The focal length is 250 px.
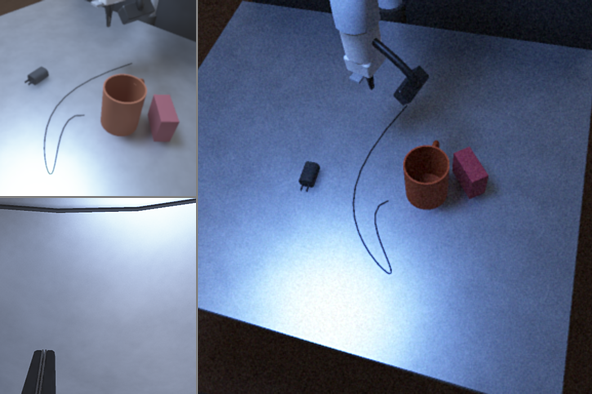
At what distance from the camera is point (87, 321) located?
28.7 cm

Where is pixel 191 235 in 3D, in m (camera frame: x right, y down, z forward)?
(0.080, -0.051, 0.220)

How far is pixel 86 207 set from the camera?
0.202 meters

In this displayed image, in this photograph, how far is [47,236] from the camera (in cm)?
21.7

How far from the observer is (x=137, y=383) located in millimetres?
372

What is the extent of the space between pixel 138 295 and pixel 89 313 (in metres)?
0.057

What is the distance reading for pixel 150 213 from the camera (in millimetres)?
207

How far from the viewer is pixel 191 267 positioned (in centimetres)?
24.2

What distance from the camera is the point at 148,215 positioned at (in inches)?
8.17

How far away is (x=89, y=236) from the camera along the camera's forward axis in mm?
219

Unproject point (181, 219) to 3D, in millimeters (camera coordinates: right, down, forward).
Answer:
(68, -62, 211)

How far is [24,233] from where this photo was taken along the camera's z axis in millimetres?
215

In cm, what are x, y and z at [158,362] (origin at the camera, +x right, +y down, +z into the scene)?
(8.0, 8.8, 33.9)
